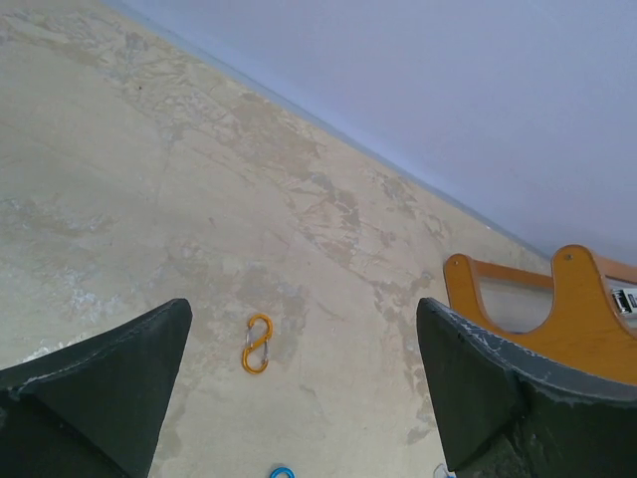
Determine whether the orange S-shaped clip or the wooden rack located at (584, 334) is closer to the gripper's fingertip. Answer in JSON.
=> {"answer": "orange S-shaped clip"}
